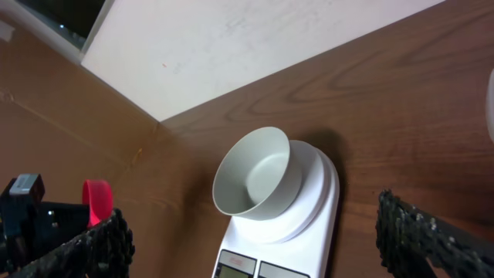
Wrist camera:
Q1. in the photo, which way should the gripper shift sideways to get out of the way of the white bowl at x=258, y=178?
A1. Left

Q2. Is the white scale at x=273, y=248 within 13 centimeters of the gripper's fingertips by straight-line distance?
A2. No

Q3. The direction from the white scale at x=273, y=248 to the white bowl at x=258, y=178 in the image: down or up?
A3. Up

